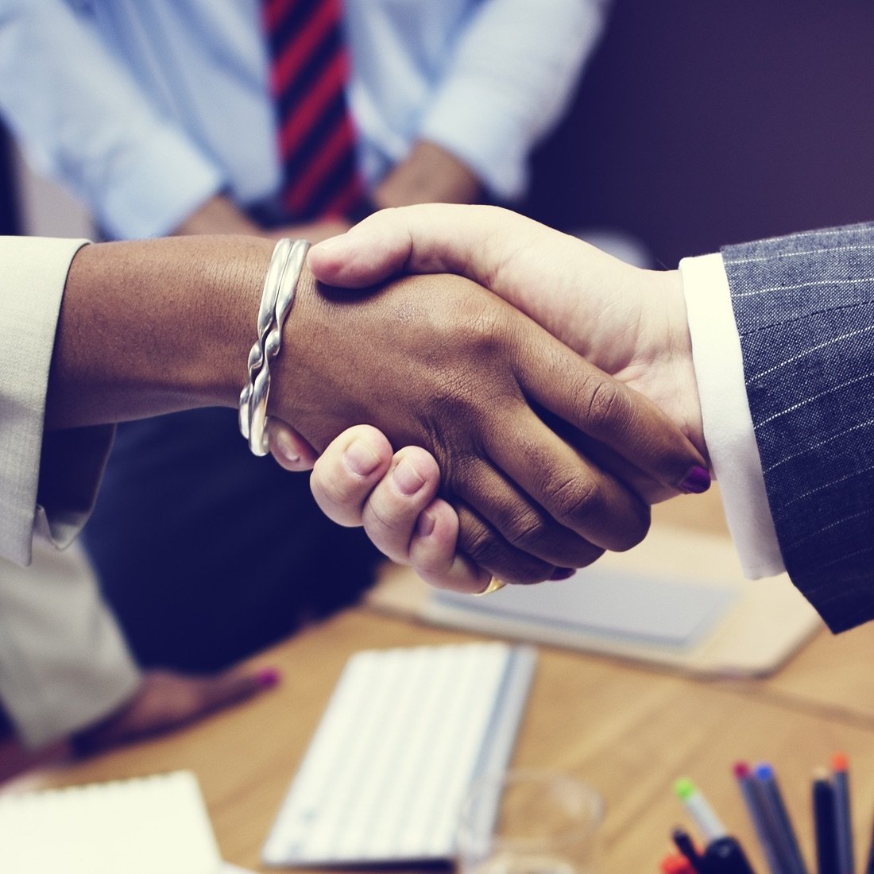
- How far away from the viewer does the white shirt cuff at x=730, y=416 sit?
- ~0.50 meters
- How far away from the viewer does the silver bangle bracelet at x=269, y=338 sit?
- ~0.50 meters
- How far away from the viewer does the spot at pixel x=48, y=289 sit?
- ~0.49 meters
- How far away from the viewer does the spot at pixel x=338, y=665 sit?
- ~0.66 meters
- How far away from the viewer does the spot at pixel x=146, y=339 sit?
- ~0.50 meters
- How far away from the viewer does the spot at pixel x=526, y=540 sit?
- ~0.52 meters
